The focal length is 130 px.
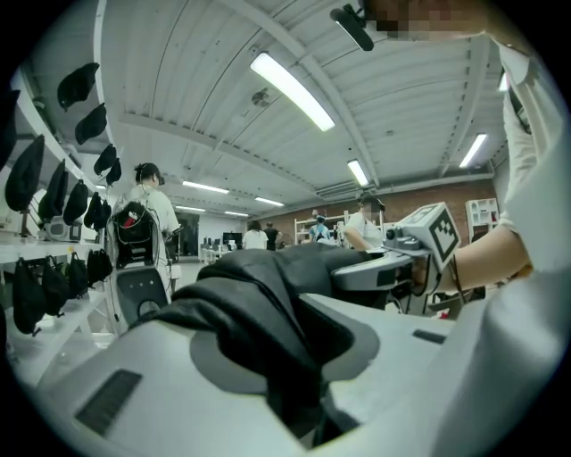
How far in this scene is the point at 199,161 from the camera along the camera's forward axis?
8.355 feet

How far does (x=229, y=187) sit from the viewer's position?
162.55 inches

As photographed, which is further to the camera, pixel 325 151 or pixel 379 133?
pixel 325 151

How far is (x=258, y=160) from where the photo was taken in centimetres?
265.7

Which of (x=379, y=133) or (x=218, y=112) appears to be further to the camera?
(x=379, y=133)

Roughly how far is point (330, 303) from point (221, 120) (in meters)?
2.48

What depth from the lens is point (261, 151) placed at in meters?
2.47

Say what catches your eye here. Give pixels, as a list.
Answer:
- bag [260, 308]

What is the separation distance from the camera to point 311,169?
3.17m

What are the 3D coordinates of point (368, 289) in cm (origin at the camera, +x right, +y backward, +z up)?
(11.1, -15.0, -8.1)

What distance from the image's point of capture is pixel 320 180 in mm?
3827

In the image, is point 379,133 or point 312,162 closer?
point 379,133

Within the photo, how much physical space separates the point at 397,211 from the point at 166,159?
6.10 m

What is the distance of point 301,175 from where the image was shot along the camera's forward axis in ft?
11.47

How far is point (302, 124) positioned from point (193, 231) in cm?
509.0

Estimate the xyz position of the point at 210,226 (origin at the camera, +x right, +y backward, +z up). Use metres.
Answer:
(-2.784, -4.704, 0.045)

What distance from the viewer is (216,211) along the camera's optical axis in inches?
182.72

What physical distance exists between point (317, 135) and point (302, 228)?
2.93 meters
